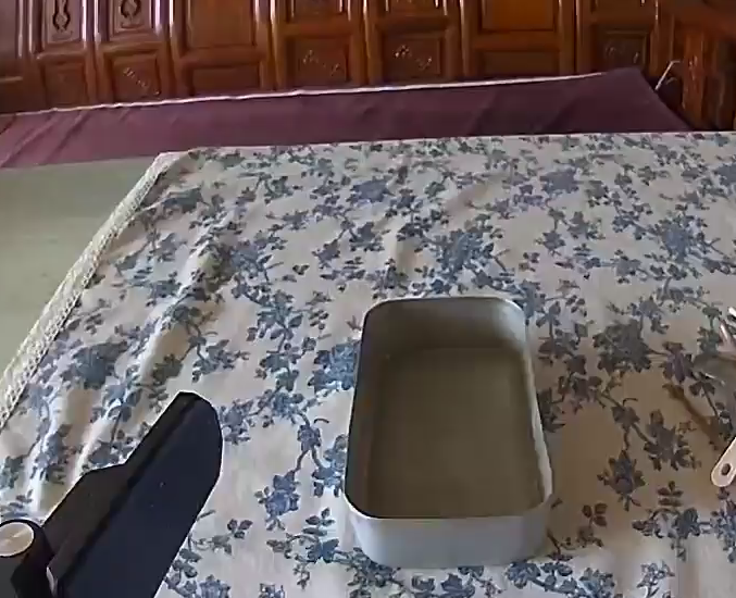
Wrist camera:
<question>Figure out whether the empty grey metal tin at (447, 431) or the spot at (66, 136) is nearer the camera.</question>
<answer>the empty grey metal tin at (447, 431)</answer>
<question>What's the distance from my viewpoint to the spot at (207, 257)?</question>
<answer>about 70.6 cm</answer>
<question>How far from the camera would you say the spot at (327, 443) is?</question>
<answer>about 48.6 cm</answer>
